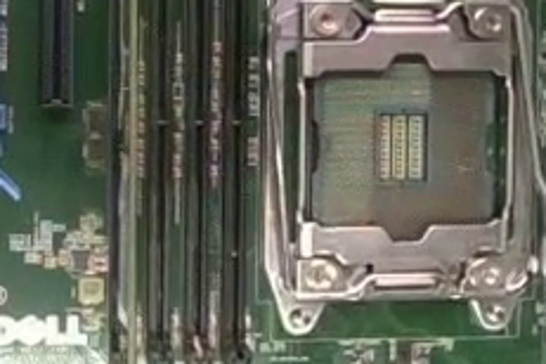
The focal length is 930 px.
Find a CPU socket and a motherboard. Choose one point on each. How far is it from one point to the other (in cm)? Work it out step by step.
CPU socket: pixel (407, 192), depth ≈ 25.9 cm
Motherboard: pixel (159, 3), depth ≈ 25.4 cm
Offset in the image plane ≈ 8.6 cm
Depth offset = 25.9 − 25.4 = 0.5 cm
Total distance = √(offset in the image plane² + depth offset²) = √(8.6² + 0.5²) = 8.6 cm
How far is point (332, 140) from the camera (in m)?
0.257
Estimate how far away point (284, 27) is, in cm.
25.7
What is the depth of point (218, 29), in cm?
25.5
